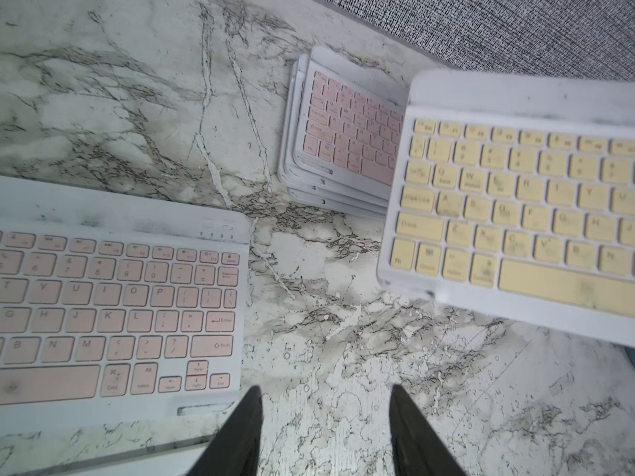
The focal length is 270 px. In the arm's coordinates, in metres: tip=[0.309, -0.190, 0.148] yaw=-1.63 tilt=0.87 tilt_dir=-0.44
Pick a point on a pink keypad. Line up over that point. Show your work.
Pink keypad: pixel (82, 299)
Going straight down, the gripper lands at: (252, 365)
Offset right in the image ~ -0.117 m
Offset up in the image ~ 0.042 m
Image right, in the arm's axes = (cos(yaw), sin(yaw)) = (cos(-1.63), sin(-1.63)) = (-0.059, -0.998)
Image up, in the arm's axes = (-sin(yaw), cos(yaw)) = (0.998, -0.059)
Move = offset right * image right + offset up * image up = -0.117 * (-0.059, -0.998) + 0.042 * (0.998, -0.059) = (0.049, 0.114) m
New position = tip + move = (0.309, -0.190) + (0.049, 0.114) = (0.358, -0.076) m
Length of the move = sqrt(0.049**2 + 0.114**2) = 0.124 m
Lined up before moving (within 0.02 m)? 0.124 >= 0.02, so no
